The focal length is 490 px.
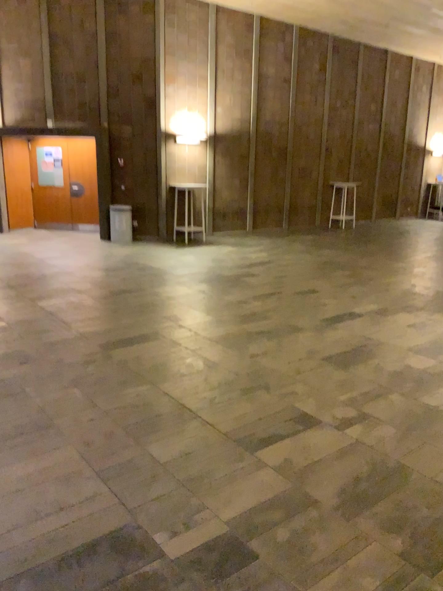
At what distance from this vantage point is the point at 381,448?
281 centimetres

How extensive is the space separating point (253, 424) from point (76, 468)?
1086 millimetres

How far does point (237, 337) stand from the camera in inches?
181

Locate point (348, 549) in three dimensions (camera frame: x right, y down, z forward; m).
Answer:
(0.54, 1.09, 2.06)

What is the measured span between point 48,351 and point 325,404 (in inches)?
92.6

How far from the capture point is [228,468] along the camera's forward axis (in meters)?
2.59

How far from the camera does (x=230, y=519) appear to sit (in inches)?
86.8

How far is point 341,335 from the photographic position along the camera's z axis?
468 cm

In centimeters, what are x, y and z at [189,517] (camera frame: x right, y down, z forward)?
(-14, 103, 222)

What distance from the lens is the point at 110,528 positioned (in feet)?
7.03

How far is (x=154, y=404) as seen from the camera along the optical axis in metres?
3.29

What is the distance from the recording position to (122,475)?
2.51m

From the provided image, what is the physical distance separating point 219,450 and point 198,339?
1.82 meters

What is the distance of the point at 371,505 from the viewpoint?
2.32m

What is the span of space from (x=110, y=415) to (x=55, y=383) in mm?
688

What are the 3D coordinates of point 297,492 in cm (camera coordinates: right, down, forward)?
(38, 100, 241)

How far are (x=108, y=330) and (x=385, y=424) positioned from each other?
2.72m

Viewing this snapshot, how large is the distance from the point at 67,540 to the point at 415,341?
11.6 feet
